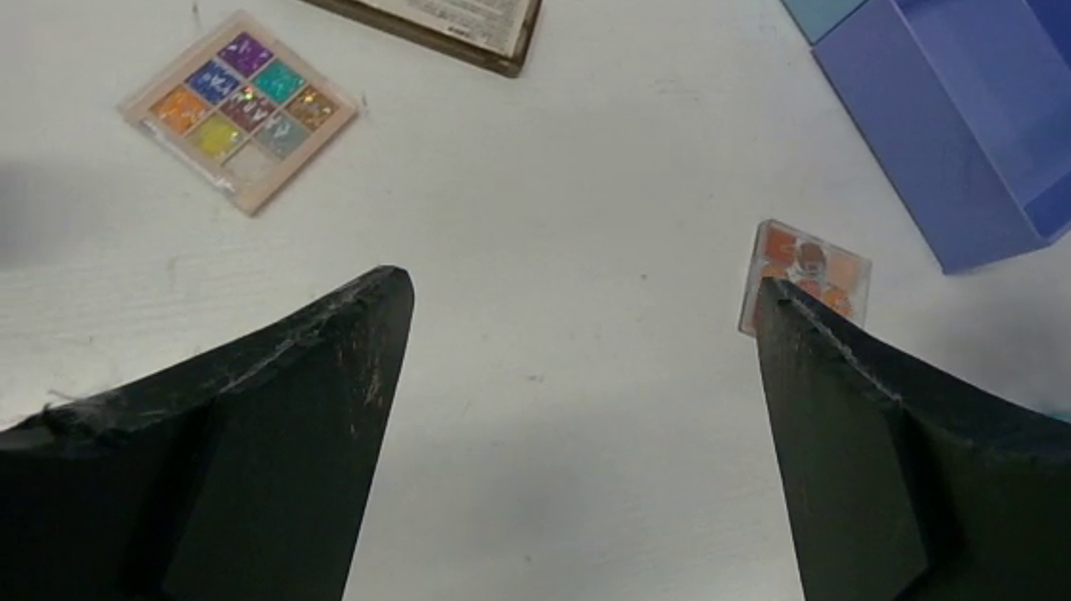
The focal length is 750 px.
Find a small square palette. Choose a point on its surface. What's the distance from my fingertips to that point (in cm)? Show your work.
Where the fingertips would meet: at (578, 291), depth ≈ 14.9 cm
Small square palette: at (241, 109), depth ≈ 33.6 cm
Ahead = object depth − fingertip depth = 33.6 − 14.9 = 18.7 cm
Right of the fingertips ≈ -16.0 cm
Down from the fingertips ≈ -6.1 cm
Distance = √(ahead² + right² + down²) = √(18.7² + (-16.0)² + (-6.1)²) = 25.4 cm
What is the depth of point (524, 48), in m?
0.392
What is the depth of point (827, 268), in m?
0.424
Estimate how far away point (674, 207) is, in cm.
40.8
